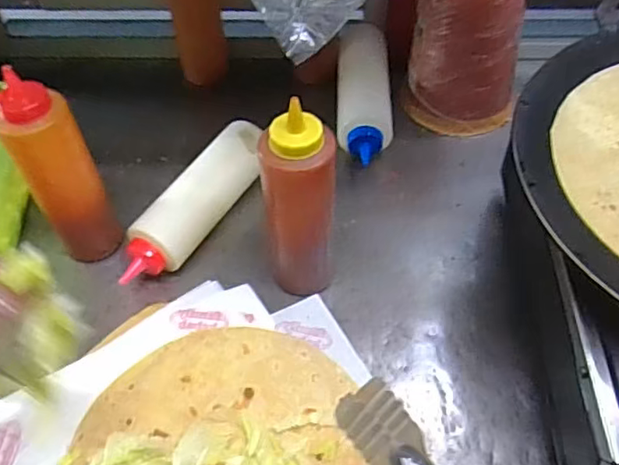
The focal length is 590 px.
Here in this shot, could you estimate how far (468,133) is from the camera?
2.278 ft

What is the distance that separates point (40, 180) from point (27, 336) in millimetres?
217

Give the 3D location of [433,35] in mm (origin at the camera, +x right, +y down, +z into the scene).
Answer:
(132, -209, 627)

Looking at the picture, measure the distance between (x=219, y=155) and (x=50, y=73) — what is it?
1.251 ft

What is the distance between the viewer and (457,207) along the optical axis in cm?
62.7

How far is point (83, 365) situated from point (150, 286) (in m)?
0.098

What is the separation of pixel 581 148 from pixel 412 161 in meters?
0.240

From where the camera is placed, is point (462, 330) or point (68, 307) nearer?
point (68, 307)

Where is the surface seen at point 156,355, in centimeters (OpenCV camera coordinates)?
(-13.5, 10.8, 52.0)

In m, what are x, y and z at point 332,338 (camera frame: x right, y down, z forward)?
(0.021, 0.095, 0.532)

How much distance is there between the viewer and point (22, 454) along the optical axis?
47.4 cm

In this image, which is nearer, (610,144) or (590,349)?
(590,349)

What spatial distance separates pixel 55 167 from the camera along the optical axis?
0.507 metres

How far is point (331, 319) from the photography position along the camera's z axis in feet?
1.788

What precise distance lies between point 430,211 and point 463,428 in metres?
0.232

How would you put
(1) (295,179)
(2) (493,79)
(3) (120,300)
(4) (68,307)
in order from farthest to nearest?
(2) (493,79) > (3) (120,300) > (1) (295,179) > (4) (68,307)

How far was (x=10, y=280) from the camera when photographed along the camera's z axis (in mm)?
311

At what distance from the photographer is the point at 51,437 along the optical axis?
47.8cm

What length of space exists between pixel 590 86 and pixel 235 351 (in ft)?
1.228

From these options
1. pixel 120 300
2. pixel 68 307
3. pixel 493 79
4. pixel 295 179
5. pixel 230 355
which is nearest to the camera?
pixel 68 307

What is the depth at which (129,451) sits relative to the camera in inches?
17.95

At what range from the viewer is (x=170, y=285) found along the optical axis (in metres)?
0.576
